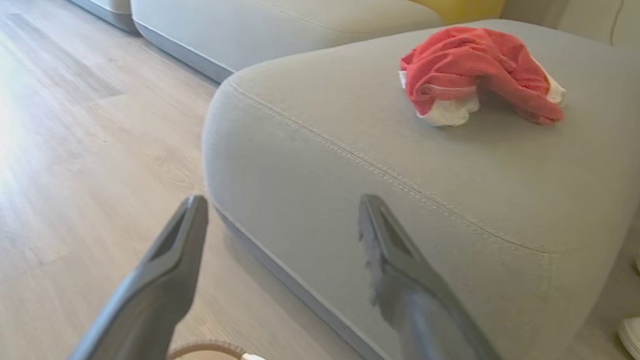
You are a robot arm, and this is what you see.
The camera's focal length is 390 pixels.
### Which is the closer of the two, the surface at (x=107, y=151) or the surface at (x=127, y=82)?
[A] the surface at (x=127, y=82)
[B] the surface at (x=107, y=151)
B

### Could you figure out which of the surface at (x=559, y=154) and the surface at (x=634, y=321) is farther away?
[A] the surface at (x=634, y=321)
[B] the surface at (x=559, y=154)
A

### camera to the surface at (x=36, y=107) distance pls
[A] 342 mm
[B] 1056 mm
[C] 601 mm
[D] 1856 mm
B

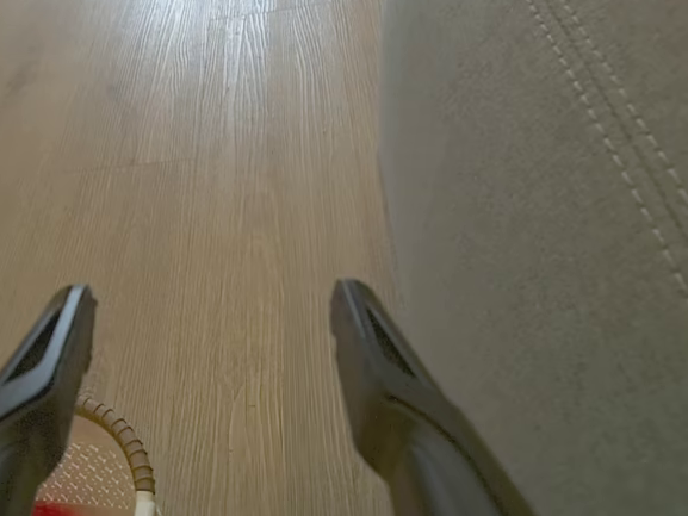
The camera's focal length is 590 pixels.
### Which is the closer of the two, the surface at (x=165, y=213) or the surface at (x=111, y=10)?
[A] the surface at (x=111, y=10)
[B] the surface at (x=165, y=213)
B

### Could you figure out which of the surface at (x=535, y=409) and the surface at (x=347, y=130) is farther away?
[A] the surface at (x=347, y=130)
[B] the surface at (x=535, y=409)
A

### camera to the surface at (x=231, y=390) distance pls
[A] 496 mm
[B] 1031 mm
A

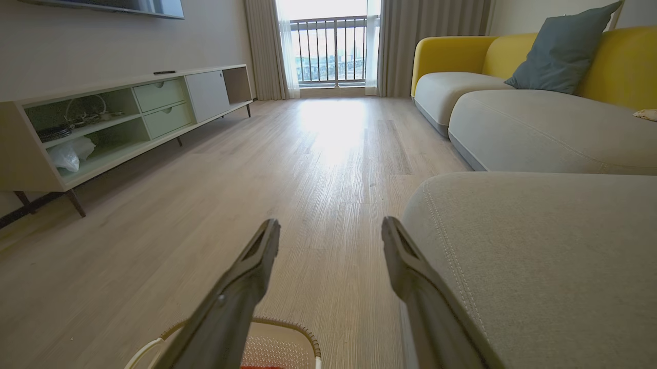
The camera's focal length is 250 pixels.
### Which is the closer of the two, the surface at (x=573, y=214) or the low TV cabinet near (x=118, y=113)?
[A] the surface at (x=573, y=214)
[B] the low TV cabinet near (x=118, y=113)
A

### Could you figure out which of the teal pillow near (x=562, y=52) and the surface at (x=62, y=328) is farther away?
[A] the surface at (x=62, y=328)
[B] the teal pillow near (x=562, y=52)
B

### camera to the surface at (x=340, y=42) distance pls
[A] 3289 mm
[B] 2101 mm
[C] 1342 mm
A

